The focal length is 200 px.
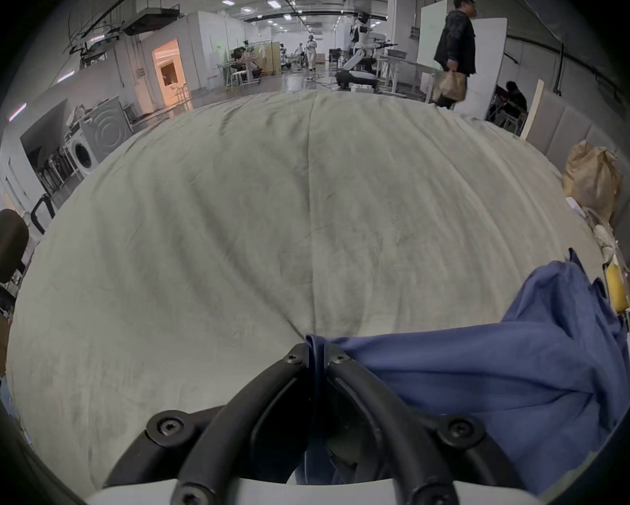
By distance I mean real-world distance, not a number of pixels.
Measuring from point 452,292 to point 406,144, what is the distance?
0.756ft

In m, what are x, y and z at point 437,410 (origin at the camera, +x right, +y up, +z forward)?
(0.073, -0.093, 0.081)

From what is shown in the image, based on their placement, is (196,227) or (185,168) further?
(185,168)

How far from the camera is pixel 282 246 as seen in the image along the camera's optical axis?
0.137 metres

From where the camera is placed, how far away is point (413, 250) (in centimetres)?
13.5

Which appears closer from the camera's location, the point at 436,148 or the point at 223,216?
the point at 223,216

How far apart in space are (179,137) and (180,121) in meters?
0.203

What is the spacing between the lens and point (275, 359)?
0.094m

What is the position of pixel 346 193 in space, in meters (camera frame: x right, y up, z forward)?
(0.028, 0.052, 0.171)

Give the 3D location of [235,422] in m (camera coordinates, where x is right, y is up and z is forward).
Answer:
(-0.024, -0.051, 0.043)

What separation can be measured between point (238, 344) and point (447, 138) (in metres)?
0.432

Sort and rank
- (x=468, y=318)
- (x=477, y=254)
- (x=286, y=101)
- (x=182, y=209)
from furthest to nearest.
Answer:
1. (x=286, y=101)
2. (x=182, y=209)
3. (x=477, y=254)
4. (x=468, y=318)

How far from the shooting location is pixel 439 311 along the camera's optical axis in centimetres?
10.7

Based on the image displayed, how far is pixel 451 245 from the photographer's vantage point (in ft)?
0.452

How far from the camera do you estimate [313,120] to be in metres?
0.298

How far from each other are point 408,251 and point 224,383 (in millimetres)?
143

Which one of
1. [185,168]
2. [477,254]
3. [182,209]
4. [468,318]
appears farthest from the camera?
[185,168]

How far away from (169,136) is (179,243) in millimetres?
394

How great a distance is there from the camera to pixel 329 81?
3.099m

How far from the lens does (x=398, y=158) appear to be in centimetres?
21.7

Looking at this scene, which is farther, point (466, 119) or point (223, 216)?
point (466, 119)

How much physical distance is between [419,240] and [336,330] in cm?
9.2

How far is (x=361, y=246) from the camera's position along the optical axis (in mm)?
137
